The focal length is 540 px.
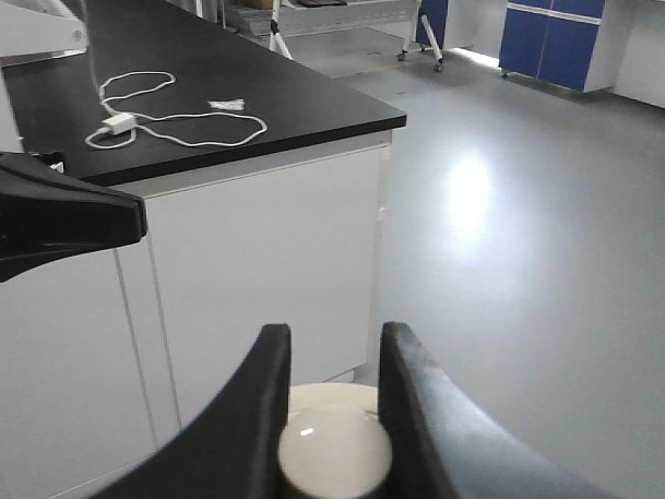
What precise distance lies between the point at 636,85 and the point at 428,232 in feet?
7.749

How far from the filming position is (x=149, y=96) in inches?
47.14

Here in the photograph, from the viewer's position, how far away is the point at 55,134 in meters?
1.000

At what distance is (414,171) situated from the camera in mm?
2743

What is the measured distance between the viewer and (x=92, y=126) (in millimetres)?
1036

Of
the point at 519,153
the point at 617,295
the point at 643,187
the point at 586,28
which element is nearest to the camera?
the point at 617,295

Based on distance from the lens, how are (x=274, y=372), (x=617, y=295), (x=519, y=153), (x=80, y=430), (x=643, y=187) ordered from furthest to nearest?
(x=519, y=153) → (x=643, y=187) → (x=617, y=295) → (x=80, y=430) → (x=274, y=372)

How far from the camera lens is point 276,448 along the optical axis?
0.313 ft

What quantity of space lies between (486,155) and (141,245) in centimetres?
232.5

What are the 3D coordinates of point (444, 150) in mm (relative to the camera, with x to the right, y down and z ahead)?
(629, -557, 2989)

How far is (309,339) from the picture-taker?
1.324 m

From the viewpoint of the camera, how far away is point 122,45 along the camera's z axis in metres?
1.637

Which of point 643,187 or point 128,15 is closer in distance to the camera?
point 128,15

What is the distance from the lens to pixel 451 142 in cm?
308.1

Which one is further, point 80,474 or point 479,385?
point 479,385

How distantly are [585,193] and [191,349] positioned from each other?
2076 mm

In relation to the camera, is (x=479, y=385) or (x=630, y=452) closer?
(x=630, y=452)

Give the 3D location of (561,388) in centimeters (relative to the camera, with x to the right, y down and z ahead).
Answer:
(64.0, 38.7, 152.5)

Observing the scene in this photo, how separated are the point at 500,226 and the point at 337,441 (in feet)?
7.507

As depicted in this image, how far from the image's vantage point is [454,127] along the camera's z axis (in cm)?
328.5

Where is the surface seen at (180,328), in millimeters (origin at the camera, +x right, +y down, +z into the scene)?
(-312, 162, 1114)

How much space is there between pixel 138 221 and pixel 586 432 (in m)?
1.432

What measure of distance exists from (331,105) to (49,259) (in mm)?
957
